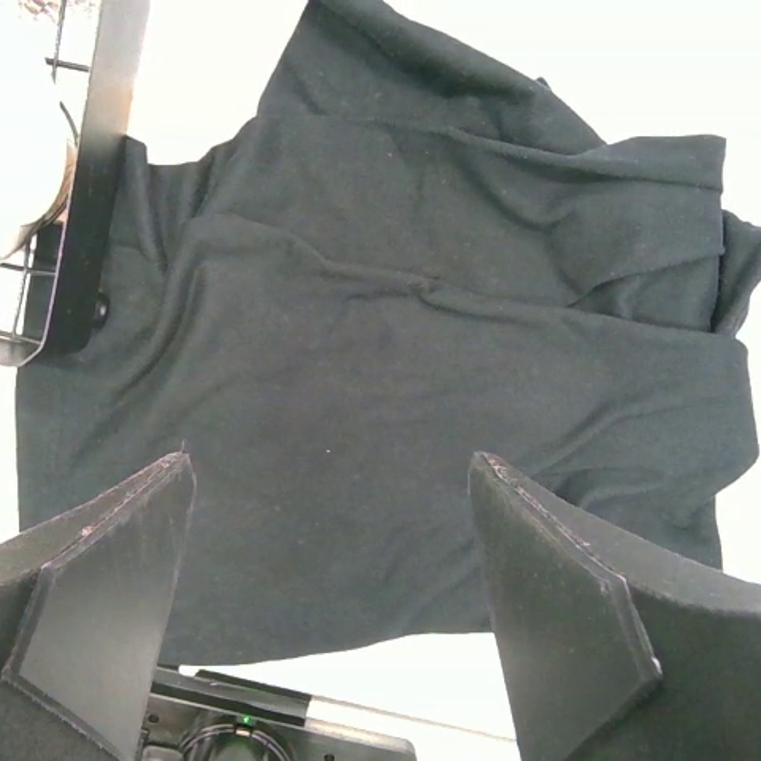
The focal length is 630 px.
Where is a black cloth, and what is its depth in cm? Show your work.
Position in the image: (417, 273)
Edges: (294, 655), (526, 78)
Apparent size = √((526 - 294)² + (655 - 78)²) = 622 px
Real size ≈ 28.4 cm
Distance from the camera = focal length · real size / apparent size = 630 · 28.4 / 622 = 28.8 cm
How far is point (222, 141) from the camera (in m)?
0.293
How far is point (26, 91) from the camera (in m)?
0.226
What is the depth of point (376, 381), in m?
0.301
